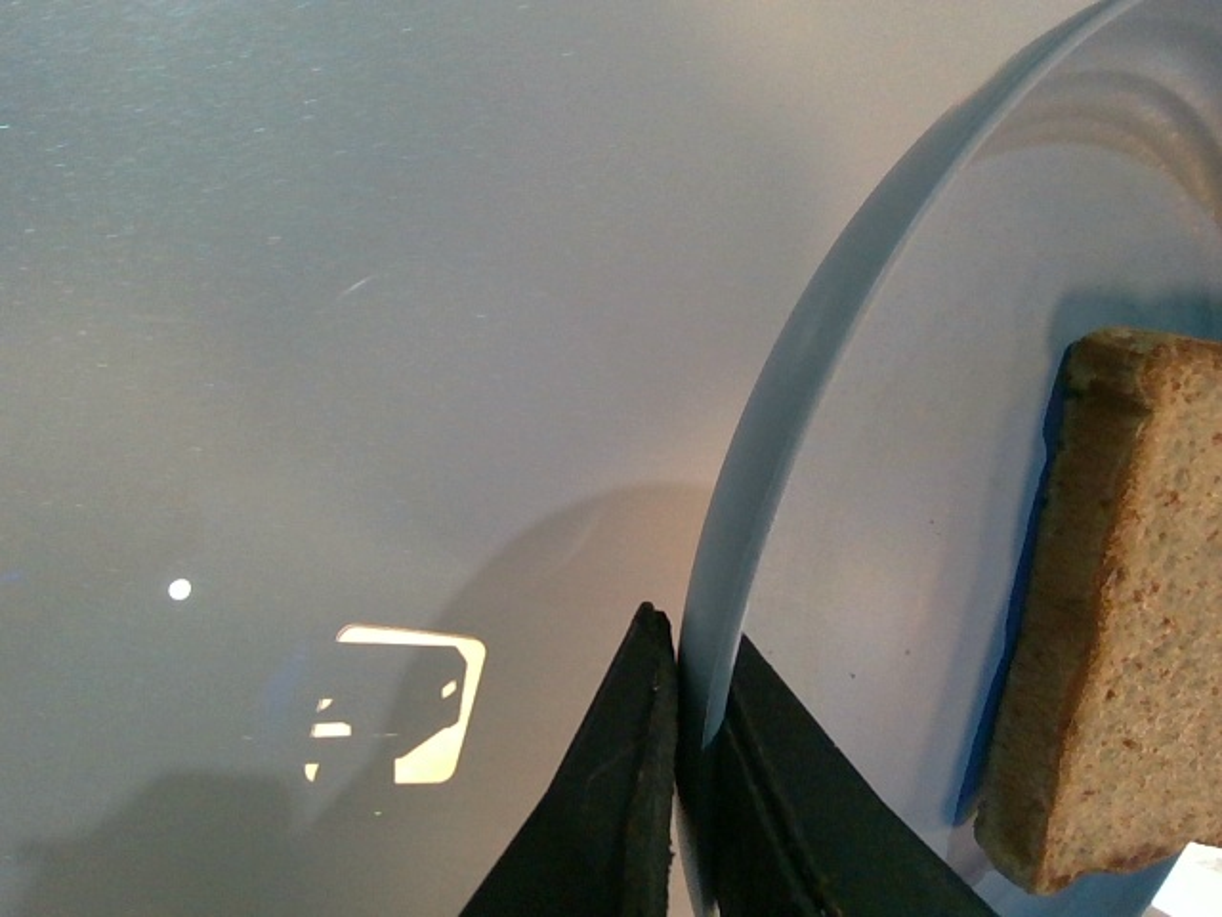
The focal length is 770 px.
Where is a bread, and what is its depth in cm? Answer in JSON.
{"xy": [1129, 631], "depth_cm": 13.7}
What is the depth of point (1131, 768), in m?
0.148
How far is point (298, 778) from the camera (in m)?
0.226
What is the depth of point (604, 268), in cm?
26.5
